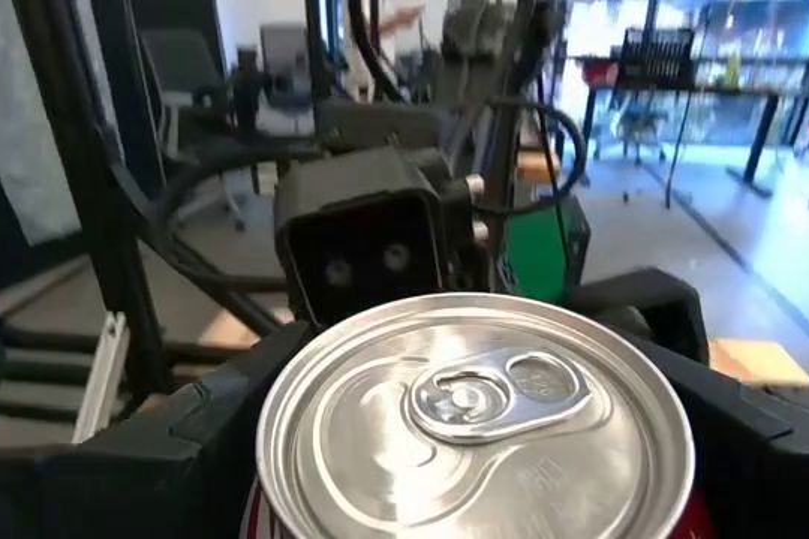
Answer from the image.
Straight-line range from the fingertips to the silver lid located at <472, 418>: 0.046 m.
